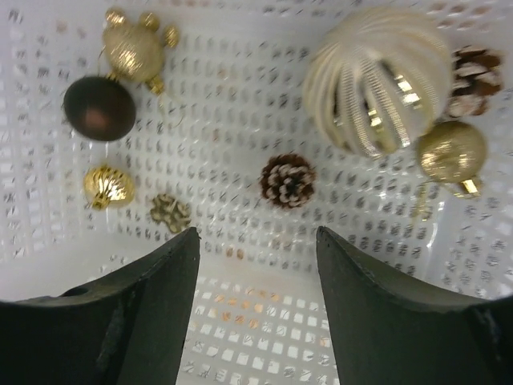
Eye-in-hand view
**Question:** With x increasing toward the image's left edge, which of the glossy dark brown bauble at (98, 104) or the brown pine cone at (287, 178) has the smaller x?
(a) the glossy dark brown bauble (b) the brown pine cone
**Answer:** (b)

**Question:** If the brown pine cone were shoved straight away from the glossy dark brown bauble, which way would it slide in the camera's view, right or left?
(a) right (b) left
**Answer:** (a)

